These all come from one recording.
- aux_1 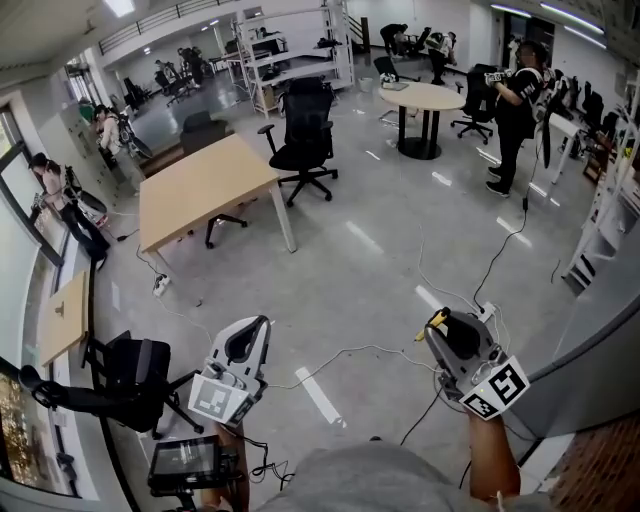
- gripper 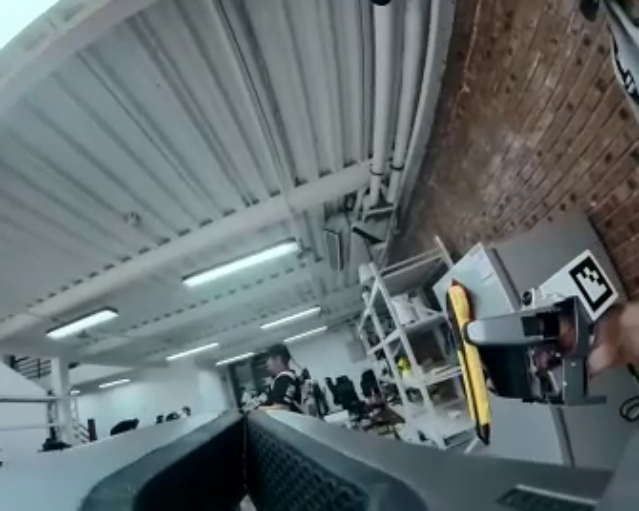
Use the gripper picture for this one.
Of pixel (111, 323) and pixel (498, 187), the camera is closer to pixel (498, 187).
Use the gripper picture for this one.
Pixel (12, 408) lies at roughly 3.88 m from the camera.
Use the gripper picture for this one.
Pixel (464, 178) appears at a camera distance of 1.90 m.
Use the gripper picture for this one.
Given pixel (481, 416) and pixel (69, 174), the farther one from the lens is pixel (69, 174).
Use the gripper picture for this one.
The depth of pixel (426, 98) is 1.64 m.
